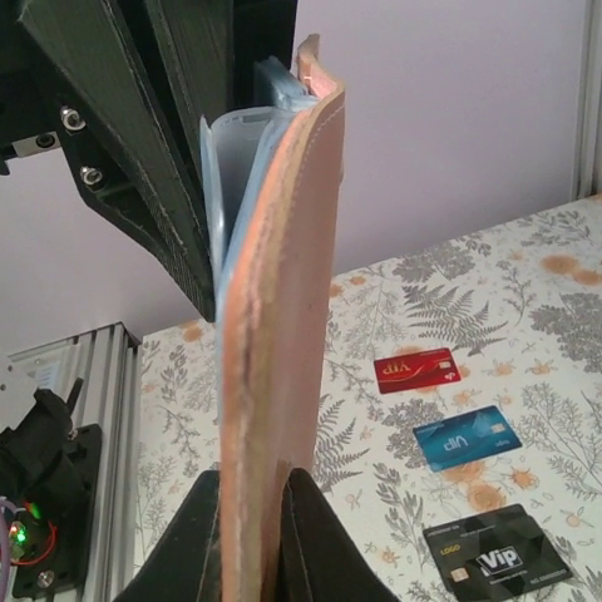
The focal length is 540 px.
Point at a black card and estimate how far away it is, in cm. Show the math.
Location: (497, 558)
Endpoints: (441, 571), (548, 541)
Size in the image = √((548 - 441)² + (571 - 541)²) = 111 px
Physical size ≈ 8.7 cm
Depth = focal length × physical size / size in the image = 540 × 8.7 / 111 = 42.3 cm
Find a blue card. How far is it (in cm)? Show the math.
Location: (472, 435)
Endpoints: (423, 450), (510, 425)
Size in the image = √((510 - 423)² + (450 - 425)²) = 91 px
Physical size ≈ 8.5 cm
Depth = focal length × physical size / size in the image = 540 × 8.5 / 91 = 50.4 cm
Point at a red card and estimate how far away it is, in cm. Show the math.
Location: (427, 369)
Endpoints: (376, 377), (455, 364)
Size in the image = √((455 - 376)² + (377 - 364)²) = 80 px
Physical size ≈ 8.6 cm
Depth = focal length × physical size / size in the image = 540 × 8.6 / 80 = 58.0 cm
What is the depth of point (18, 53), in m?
0.129
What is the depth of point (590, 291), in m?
0.616
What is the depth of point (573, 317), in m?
0.591
